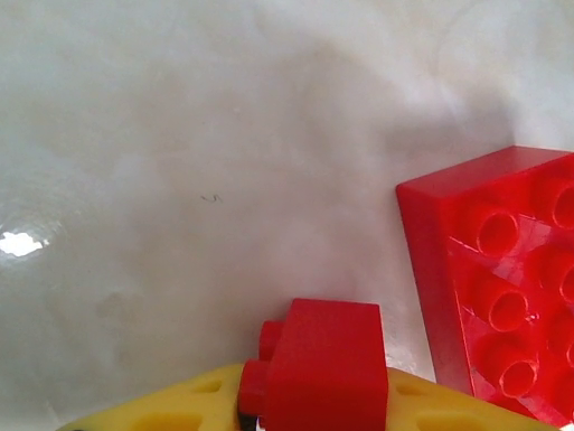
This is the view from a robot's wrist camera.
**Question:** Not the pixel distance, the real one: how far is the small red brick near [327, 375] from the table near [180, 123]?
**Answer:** approx. 53 mm

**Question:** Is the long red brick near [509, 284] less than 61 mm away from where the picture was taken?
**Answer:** no

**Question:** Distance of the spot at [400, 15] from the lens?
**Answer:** approx. 89 mm

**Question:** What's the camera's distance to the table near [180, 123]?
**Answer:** approx. 86 mm

